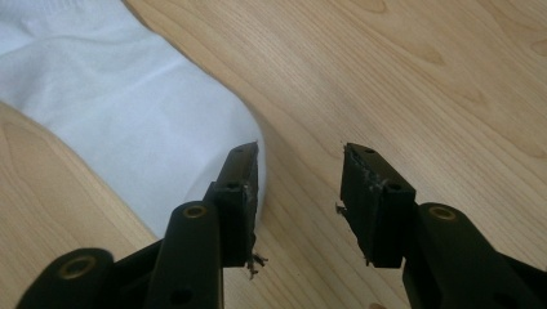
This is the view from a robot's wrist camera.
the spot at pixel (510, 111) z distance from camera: 6.9 inches
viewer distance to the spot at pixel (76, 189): 6.2 inches
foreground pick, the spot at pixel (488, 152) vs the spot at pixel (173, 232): the spot at pixel (173, 232)
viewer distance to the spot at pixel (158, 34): 6.9 inches
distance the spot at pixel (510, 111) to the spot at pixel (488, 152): 1.3 inches
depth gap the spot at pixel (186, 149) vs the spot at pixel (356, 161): 2.7 inches
